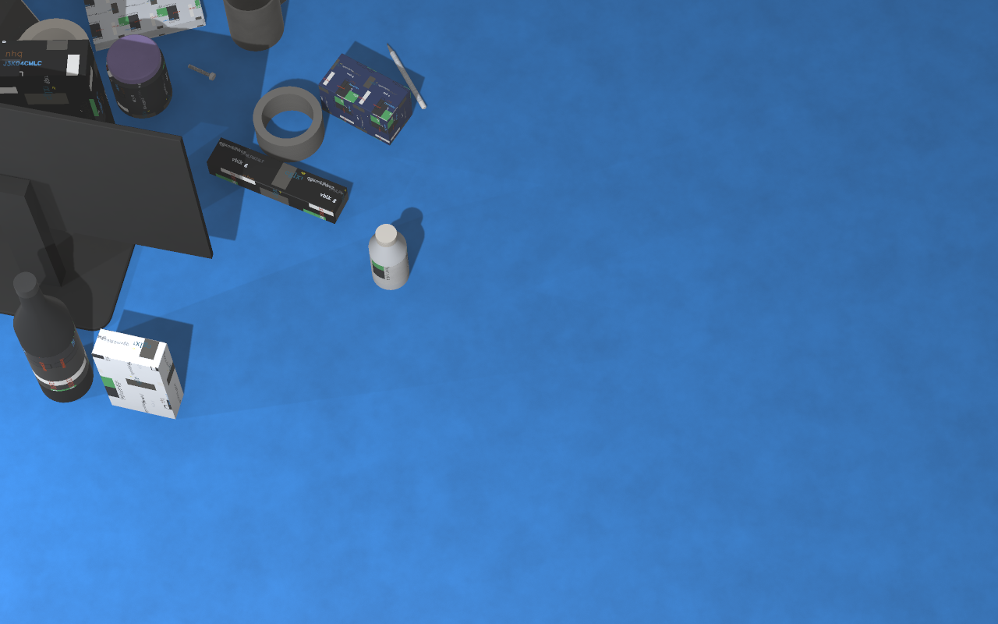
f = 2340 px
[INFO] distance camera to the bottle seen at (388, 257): 10.7 feet.
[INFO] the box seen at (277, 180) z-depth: 11.1 feet.
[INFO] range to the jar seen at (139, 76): 11.1 feet.
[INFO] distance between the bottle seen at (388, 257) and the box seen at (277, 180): 0.8 feet.
